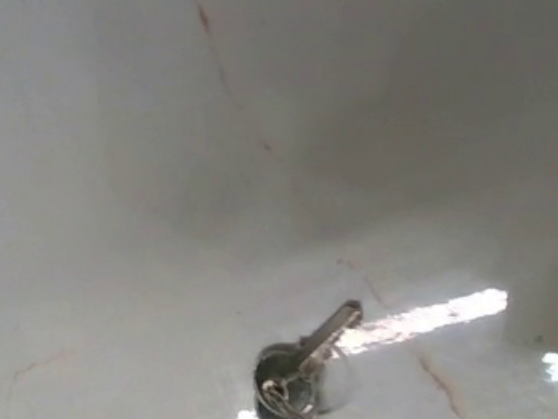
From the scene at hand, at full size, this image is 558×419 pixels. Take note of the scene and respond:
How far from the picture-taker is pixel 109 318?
14.0cm

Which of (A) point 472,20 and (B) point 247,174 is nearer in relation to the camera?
(A) point 472,20

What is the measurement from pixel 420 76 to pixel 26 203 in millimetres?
87

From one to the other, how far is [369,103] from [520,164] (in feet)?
0.084

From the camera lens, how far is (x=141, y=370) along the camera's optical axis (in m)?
0.142

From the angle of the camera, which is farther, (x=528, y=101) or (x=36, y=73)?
(x=36, y=73)

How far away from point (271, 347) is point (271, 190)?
3.4cm

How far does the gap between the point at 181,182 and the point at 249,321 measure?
0.101ft

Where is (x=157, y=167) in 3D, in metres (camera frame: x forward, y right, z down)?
(0.122, -0.023, -0.008)

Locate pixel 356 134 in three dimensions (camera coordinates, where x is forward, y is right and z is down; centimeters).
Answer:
(10.6, 1.3, -1.2)

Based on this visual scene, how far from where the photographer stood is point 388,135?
0.104 metres

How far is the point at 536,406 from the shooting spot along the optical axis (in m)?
0.110

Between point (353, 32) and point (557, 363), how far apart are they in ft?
0.217

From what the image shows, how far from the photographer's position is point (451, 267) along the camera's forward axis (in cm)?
10.7

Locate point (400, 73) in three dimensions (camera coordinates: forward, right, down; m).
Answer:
(0.100, 0.019, -0.021)

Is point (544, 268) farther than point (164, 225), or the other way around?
point (164, 225)

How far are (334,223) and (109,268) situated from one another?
0.052 m

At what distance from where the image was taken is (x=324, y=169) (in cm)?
11.0

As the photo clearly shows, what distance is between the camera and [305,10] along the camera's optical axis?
102 mm

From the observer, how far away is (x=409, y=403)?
4.72 inches

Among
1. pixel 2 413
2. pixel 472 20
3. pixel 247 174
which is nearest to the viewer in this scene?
pixel 472 20

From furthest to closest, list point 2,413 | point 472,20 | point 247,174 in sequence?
1. point 2,413
2. point 247,174
3. point 472,20

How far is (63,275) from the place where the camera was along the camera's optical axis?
140 millimetres
